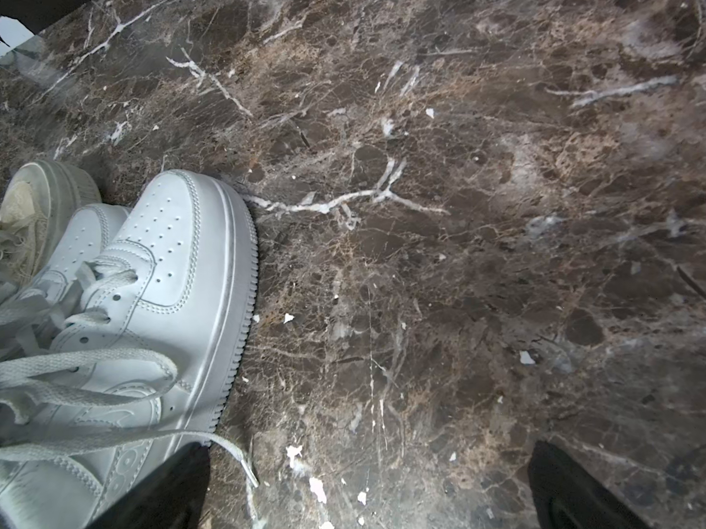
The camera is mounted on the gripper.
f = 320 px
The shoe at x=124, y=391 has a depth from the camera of 18.3 centimeters.
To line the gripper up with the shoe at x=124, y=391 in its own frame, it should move 13.9 centimeters left and 5.1 centimeters down.
